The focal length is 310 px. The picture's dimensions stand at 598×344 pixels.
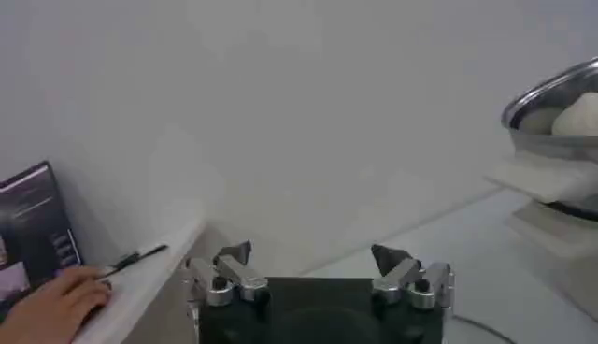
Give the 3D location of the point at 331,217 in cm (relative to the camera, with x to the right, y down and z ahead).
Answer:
(7.2, 9.5, 65.1)

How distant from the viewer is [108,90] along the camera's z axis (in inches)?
23.74

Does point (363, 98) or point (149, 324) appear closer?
point (363, 98)

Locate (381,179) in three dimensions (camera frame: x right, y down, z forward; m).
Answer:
(0.171, 0.013, 0.623)

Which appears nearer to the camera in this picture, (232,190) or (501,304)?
(501,304)

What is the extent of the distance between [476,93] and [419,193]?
214 millimetres

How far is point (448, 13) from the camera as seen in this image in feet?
1.763

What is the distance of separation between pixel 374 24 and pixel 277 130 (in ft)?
0.854

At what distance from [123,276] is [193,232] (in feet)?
0.446

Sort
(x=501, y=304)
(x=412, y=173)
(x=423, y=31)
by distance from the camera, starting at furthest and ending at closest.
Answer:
(x=412, y=173), (x=423, y=31), (x=501, y=304)

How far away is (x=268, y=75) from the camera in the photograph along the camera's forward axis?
0.580 m

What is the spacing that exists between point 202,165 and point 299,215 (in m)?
0.227

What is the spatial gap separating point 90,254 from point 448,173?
2.634ft

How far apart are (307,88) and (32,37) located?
533 mm

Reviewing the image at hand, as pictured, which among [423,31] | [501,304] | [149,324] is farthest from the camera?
[149,324]

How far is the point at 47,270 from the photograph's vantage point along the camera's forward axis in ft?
2.051

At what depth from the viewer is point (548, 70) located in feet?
1.824

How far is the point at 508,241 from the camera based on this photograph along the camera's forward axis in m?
0.485

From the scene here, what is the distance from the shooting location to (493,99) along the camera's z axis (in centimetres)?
57.3

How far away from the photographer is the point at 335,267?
0.645 m

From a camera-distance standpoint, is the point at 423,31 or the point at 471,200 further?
the point at 471,200

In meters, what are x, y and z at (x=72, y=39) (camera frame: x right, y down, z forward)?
(-0.426, -0.252, 0.580)

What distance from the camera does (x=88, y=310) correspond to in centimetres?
39.1
